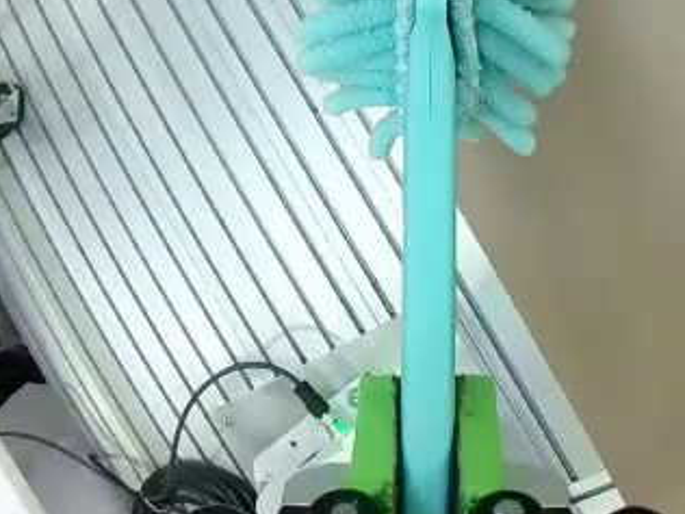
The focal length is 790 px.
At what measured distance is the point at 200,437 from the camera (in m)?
0.691

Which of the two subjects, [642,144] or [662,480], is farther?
[662,480]

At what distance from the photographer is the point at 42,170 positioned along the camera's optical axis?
0.681 meters

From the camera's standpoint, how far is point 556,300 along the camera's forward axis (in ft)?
1.279

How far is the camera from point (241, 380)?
651mm

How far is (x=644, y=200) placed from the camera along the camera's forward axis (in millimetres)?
360

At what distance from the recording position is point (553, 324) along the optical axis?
0.393m

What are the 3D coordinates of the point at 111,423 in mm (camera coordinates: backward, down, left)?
(-733, 165, 225)

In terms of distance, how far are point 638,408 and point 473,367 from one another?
180 mm

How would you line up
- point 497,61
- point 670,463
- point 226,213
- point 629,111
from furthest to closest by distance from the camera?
point 226,213, point 670,463, point 629,111, point 497,61

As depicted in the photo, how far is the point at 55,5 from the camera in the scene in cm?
63.2

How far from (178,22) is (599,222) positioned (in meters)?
0.375

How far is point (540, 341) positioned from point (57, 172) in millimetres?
471

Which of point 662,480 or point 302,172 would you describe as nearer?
point 662,480

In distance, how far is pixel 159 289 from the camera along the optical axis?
66.1 cm

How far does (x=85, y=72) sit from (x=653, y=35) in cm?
47.7

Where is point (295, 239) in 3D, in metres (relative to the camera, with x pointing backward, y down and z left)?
(-0.595, -0.013, 0.036)

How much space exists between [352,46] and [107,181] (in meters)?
0.532

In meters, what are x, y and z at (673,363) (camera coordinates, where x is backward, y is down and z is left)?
(-0.374, 0.057, -0.168)

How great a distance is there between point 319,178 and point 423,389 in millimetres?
453

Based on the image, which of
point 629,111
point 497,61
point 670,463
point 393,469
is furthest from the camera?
point 670,463

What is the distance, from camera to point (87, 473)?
0.742 m

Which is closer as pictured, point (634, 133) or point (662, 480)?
point (634, 133)
